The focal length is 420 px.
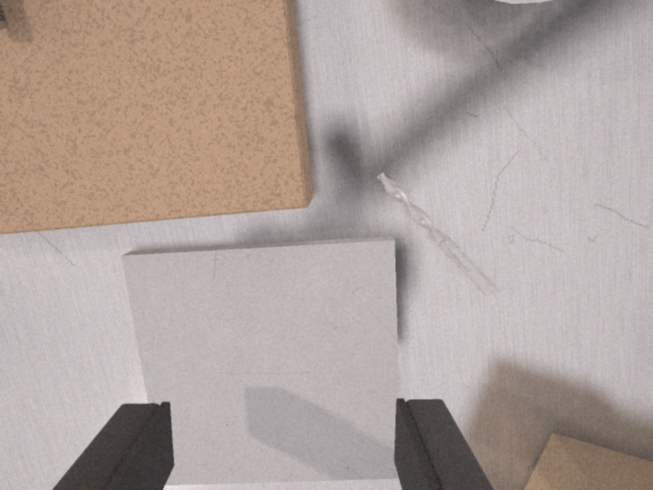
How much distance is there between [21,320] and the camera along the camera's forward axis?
6.18 inches

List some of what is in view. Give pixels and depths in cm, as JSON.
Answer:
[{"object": "box", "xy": [149, 112], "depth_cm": 11.3}, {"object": "tile", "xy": [271, 357], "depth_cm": 15.0}]

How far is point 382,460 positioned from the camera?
158 mm

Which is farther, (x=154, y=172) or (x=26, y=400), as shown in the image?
(x=26, y=400)

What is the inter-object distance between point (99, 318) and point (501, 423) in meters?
0.157

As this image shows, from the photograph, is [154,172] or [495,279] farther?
[495,279]

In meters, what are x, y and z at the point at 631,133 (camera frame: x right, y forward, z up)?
(0.099, 0.135, 0.036)

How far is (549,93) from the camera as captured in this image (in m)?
0.133

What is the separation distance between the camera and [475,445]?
16.3 cm

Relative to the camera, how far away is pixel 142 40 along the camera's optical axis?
109 mm

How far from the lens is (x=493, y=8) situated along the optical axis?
128mm

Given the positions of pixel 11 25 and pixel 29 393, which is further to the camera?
pixel 29 393

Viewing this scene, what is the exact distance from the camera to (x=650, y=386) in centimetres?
15.4

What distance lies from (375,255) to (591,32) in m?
0.096

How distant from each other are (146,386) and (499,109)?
15.6cm

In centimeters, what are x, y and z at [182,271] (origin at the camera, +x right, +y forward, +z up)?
(-4.9, 14.4, -0.9)

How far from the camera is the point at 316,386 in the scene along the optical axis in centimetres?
15.2

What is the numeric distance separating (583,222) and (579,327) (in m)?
0.038
